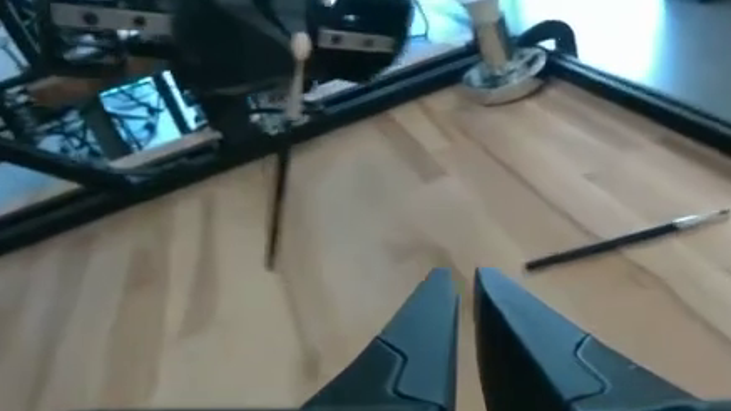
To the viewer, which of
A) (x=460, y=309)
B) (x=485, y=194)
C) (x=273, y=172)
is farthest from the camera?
(x=273, y=172)

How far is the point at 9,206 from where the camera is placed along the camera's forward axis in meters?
0.706

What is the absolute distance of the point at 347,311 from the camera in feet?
1.255

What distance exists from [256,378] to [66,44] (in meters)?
0.218

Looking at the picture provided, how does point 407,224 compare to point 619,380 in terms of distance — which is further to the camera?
point 407,224

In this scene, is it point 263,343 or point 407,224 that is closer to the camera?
point 263,343

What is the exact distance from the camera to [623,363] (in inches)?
2.56

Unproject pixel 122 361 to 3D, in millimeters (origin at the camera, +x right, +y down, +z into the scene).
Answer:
(-175, 114, 414)

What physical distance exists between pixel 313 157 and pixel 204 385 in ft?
0.997

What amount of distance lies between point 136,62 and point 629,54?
2.803 meters

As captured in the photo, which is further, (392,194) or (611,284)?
(392,194)

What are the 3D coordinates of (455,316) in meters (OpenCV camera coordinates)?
(0.014, 0.017, 0.083)

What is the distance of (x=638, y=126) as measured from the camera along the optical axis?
464 mm

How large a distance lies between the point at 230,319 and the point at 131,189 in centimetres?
30.2

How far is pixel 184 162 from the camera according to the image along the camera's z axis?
2.160 ft

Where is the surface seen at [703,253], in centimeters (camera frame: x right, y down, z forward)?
(21.1, 3.0, 31.8)

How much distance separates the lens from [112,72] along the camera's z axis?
0.914 feet

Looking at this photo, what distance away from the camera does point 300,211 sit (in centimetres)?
52.3

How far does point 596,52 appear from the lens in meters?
2.734

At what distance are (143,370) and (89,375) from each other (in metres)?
0.046

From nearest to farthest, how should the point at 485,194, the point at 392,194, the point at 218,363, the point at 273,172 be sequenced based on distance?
the point at 218,363
the point at 485,194
the point at 392,194
the point at 273,172

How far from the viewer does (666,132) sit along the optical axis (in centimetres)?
44.2

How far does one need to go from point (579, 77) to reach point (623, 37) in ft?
8.615
